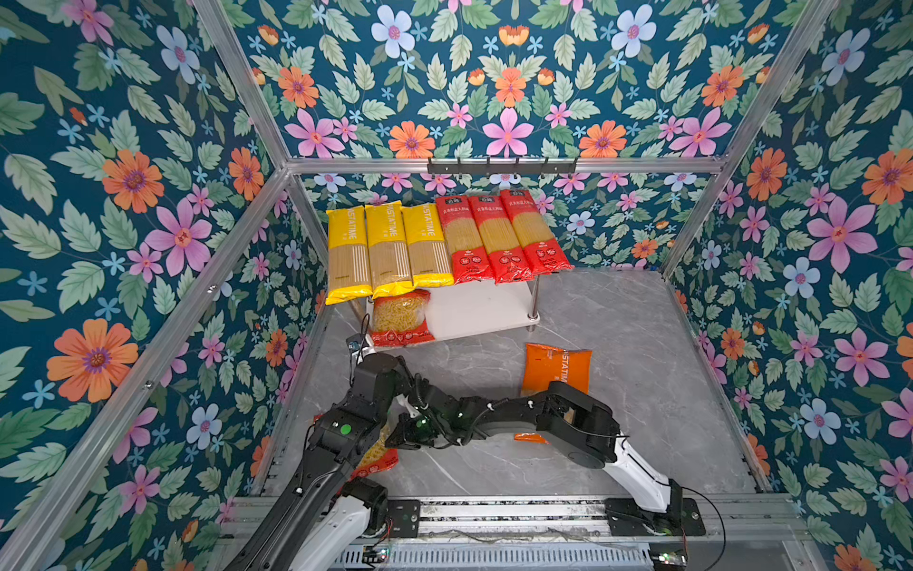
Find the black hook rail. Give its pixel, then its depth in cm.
(458, 169), 93.6 cm
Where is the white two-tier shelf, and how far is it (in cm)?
(456, 311), 102.4 cm
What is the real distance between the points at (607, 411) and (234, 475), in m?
0.83
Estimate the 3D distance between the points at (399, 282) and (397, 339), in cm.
27.6
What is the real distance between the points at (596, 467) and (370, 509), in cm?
41.8
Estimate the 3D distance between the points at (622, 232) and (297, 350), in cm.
109.6
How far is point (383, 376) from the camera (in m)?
0.57
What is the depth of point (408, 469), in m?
0.83
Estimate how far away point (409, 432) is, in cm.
77.4
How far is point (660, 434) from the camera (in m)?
0.87
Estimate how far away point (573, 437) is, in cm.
53.7
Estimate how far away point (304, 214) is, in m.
1.06
